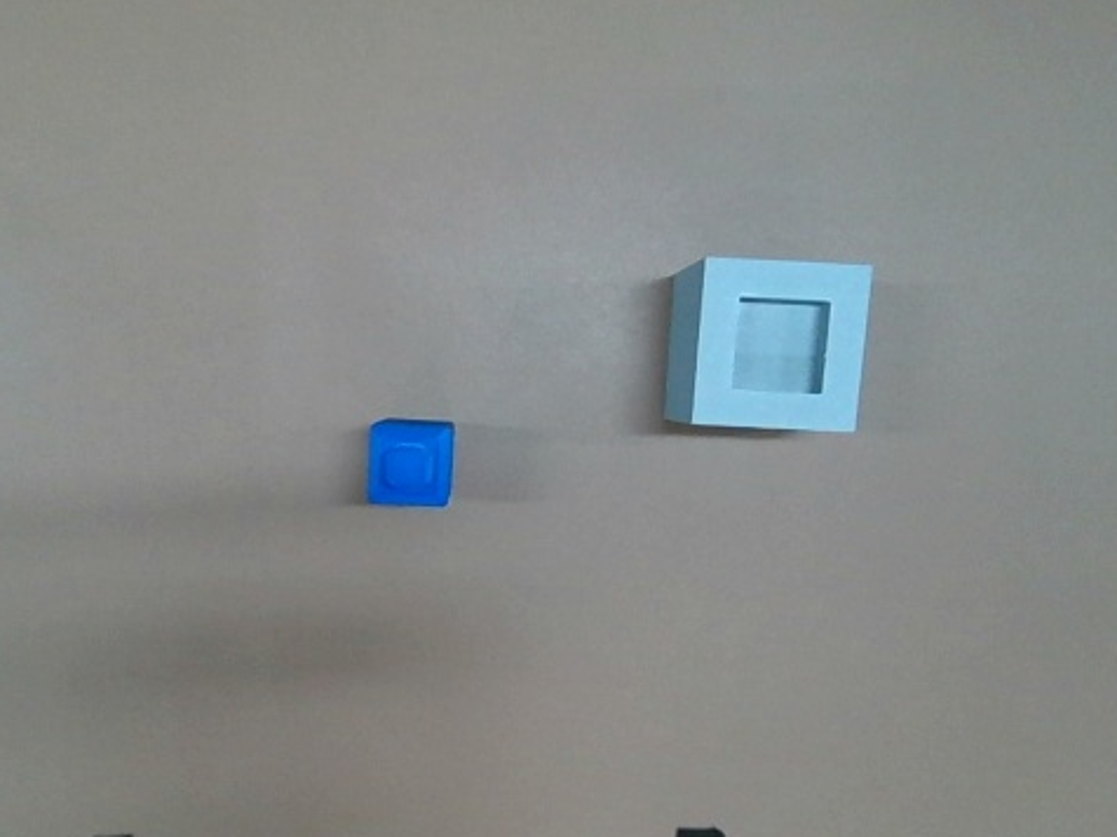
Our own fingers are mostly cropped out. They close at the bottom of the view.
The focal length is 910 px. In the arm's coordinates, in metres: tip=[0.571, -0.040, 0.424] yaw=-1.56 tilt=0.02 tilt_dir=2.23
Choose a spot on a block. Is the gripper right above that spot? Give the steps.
Block: pixel (768, 331)
Where the gripper would land: (473, 502)
Offset right in the picture ≈ 0.165 m
Offset up in the picture ≈ 0.101 m
Picture right, in the arm's axes = (cos(yaw), sin(yaw)) = (cos(-1.56), sin(-1.56)) = (0.011, -1.000)
Picture up, in the arm's axes = (-sin(yaw), cos(yaw)) = (1.000, 0.011)
Move = offset right × picture right + offset up × picture up = 0.165 × (0.011, -1.000) + 0.101 × (1.000, 0.011) = (0.103, -0.164) m
New position = tip + move = (0.571, -0.040) + (0.103, -0.164) = (0.674, -0.204) m
Distance to move = √(0.103² + (-0.164)²) = 0.194 m
Lined up (within 0.02 m)? 0.194 ≥ 0.02, so no
